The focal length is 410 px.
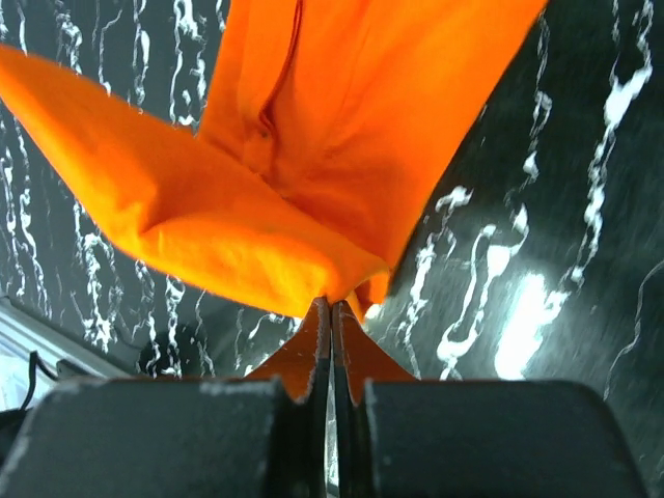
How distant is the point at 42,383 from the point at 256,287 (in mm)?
650

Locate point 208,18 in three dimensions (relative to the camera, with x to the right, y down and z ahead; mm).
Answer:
(-102, -188, 321)

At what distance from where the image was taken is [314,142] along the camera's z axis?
29.3cm

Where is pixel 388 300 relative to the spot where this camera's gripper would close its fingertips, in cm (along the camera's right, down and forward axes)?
(4.1, 1.6, 15.8)

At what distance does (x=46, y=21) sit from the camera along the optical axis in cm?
41.5

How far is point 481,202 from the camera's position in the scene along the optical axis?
0.258 meters

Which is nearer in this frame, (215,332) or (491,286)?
(491,286)

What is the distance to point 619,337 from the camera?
0.240 meters

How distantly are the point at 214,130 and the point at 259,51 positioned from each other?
0.240 ft

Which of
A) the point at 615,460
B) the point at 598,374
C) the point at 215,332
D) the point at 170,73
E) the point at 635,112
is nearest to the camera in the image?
the point at 615,460

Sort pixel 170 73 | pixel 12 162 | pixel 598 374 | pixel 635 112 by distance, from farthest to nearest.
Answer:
pixel 12 162, pixel 170 73, pixel 598 374, pixel 635 112

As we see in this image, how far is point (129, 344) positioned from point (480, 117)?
0.461 metres

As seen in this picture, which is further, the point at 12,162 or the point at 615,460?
the point at 12,162

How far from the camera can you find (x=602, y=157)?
0.729ft

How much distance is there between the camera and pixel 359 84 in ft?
0.879

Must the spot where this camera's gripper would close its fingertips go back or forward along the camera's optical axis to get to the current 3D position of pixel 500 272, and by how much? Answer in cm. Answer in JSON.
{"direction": "forward", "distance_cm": 11.4}

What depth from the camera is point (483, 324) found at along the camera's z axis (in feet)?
0.909

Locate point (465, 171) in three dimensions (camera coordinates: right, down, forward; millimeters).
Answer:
(82, -52, 258)

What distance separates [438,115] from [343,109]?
2.58 inches

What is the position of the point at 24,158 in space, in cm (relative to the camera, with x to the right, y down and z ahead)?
(-38.8, -11.8, 49.9)

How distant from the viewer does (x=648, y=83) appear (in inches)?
8.09

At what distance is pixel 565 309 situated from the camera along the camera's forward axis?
250 mm

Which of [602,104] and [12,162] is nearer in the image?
[602,104]

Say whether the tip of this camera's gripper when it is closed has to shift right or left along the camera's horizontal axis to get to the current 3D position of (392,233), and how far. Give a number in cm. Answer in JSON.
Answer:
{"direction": "right", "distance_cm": 4.1}

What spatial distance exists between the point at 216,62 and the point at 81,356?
1.486 ft

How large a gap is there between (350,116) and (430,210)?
8.4 cm

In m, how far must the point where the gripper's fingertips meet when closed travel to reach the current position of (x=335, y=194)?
0.156
